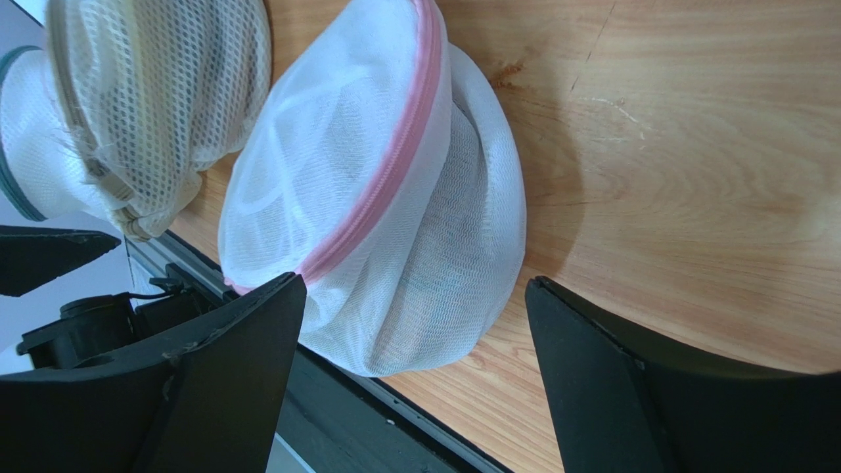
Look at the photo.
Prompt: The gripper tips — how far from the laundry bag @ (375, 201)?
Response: 3.2cm.

